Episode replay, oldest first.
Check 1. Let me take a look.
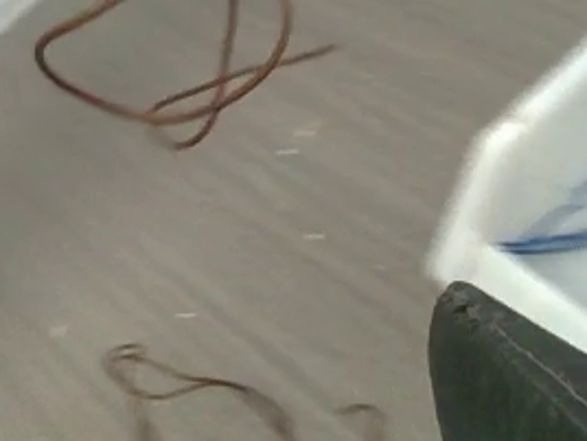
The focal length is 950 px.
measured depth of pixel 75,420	448 millimeters
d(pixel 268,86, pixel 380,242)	125 millimeters
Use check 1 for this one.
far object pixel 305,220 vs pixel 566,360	Pixel 305,220
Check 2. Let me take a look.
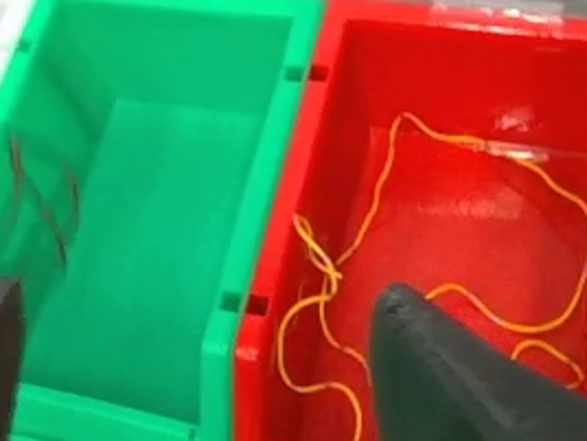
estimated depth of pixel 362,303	380 millimeters
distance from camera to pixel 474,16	340 millimeters
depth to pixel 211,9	363 millimeters
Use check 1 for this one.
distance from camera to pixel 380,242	455 millimeters
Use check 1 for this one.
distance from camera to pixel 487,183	378 millimeters
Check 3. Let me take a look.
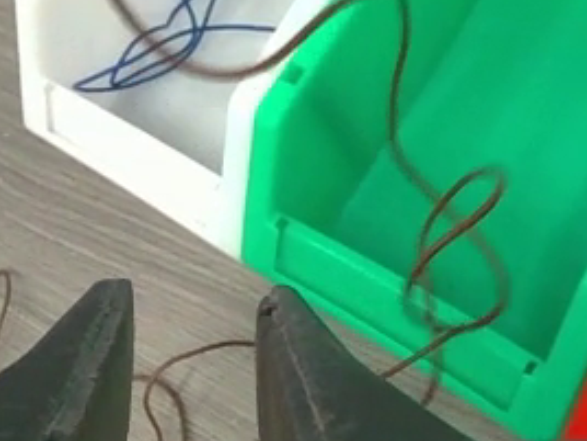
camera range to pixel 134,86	415 millimeters
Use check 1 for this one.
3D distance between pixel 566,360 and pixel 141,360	365 millimeters
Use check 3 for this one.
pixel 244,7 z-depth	407 millimeters
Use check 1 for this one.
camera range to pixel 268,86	529 millimeters
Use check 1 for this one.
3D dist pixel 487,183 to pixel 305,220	120 millimeters
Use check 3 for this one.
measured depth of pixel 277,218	320 millimeters
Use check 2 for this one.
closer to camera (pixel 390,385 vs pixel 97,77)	Pixel 390,385
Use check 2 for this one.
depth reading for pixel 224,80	406 millimeters
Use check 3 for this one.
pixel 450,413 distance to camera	332 millimeters
